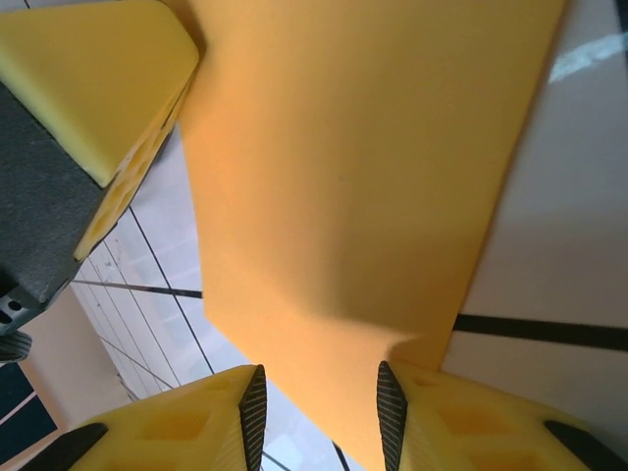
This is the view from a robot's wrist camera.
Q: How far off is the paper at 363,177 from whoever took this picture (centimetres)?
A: 7.5cm
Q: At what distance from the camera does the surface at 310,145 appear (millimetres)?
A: 81mm
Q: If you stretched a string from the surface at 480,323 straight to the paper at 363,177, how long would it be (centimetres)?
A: 3.5cm
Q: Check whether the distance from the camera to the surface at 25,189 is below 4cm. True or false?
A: false
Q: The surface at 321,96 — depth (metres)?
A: 0.074m
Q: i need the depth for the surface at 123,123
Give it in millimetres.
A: 78mm
